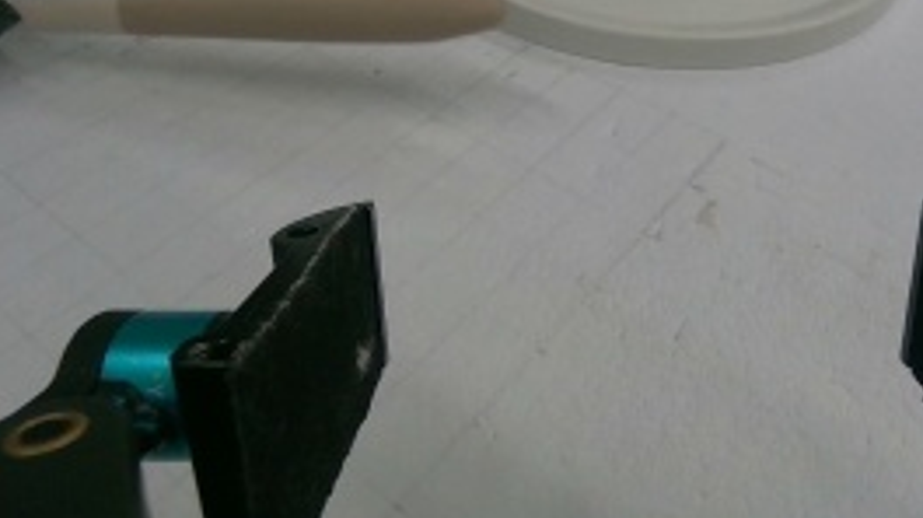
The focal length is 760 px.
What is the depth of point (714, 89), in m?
0.252
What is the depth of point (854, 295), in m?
0.196
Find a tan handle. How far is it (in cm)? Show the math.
Position in the image: (305, 12)
Edge pixels: (19, 10), (501, 10)
Size in pixels = 501 − 19 = 482 px
True size ≈ 14.8 cm
Depth = focal length × true size ÷ size in pixels = 760 × 14.8 ÷ 482 = 23.3 cm
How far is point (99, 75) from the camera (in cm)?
24.5
